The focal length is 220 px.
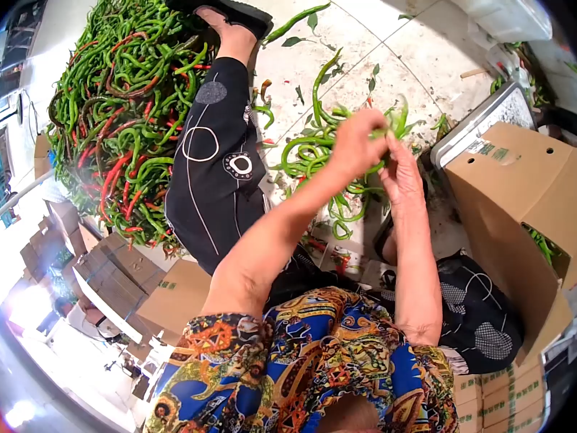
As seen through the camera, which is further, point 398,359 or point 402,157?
point 402,157

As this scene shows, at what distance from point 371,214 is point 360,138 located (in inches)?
11.63

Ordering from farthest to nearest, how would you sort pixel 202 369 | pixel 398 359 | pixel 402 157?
pixel 402 157
pixel 398 359
pixel 202 369

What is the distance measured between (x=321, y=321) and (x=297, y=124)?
0.420m

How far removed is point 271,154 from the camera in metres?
0.542

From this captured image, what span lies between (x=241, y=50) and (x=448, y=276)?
1.937 feet

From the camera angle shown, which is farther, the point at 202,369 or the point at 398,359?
the point at 398,359

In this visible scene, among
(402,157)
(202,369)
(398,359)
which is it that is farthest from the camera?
(402,157)

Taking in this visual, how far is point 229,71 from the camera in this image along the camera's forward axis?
32.5cm

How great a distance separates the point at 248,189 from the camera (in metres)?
0.374

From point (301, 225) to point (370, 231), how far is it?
12.87 inches

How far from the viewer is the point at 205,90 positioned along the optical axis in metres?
0.316

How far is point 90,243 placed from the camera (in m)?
1.057

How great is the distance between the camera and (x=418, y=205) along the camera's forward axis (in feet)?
1.004

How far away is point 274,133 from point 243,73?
0.607 feet

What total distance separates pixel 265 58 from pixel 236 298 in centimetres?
49.4

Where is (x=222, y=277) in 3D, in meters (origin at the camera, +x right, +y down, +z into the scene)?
(-0.087, 0.081, 0.275)

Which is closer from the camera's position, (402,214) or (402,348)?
(402,348)

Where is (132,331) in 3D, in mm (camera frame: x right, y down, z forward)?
(-715, 536, 732)

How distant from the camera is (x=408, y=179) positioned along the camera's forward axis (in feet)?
1.009

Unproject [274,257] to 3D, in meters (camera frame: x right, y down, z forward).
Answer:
(-0.020, 0.058, 0.309)

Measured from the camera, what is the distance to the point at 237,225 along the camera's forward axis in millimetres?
337

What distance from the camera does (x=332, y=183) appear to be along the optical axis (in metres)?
0.313
